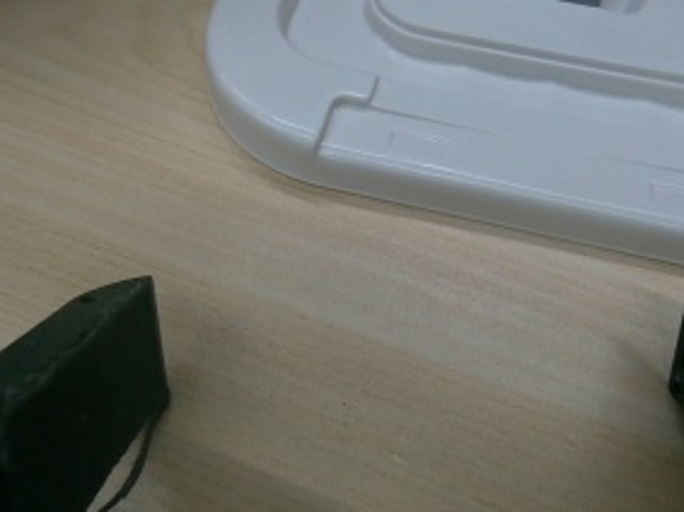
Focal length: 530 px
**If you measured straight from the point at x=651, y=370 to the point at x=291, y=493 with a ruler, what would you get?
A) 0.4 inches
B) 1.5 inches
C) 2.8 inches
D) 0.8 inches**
C) 2.8 inches

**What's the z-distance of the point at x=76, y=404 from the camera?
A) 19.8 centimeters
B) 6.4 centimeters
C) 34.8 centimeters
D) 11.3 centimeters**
B) 6.4 centimeters

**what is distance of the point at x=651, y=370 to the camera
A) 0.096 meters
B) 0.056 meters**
A) 0.096 meters

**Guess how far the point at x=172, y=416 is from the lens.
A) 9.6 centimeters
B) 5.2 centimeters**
A) 9.6 centimeters

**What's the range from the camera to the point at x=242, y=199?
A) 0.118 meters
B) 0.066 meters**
A) 0.118 meters

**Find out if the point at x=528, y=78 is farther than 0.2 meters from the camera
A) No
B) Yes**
A) No

